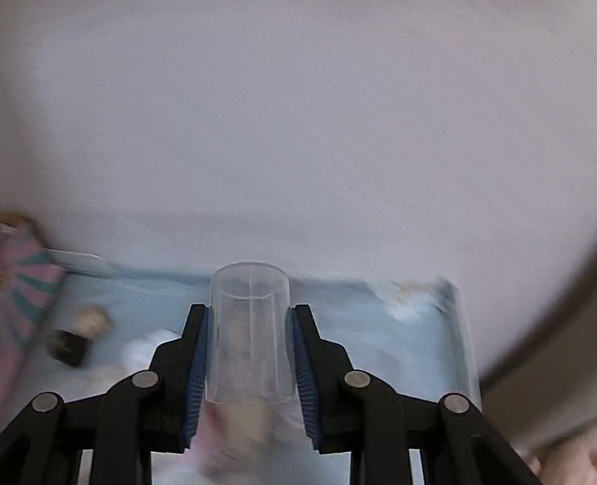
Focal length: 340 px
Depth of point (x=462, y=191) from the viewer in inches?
Its depth is about 10.1 inches.
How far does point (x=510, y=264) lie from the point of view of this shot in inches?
It's 11.8 inches away.
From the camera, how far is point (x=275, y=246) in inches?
About 11.7 inches.
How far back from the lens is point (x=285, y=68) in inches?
Depth: 7.8 inches.
